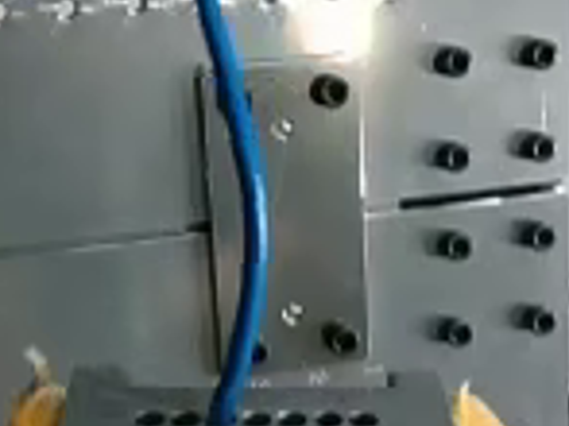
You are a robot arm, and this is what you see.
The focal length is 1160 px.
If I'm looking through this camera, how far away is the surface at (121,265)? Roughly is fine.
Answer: Roughly 36 cm from the viewpoint.
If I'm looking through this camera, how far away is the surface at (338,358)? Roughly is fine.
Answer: Roughly 38 cm from the viewpoint.
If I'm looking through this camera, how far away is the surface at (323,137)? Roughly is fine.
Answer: Roughly 36 cm from the viewpoint.
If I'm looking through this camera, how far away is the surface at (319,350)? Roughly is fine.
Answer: Roughly 38 cm from the viewpoint.
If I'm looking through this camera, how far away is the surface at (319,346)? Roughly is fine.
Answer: Roughly 38 cm from the viewpoint.
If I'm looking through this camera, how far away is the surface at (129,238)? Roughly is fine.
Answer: Roughly 36 cm from the viewpoint.
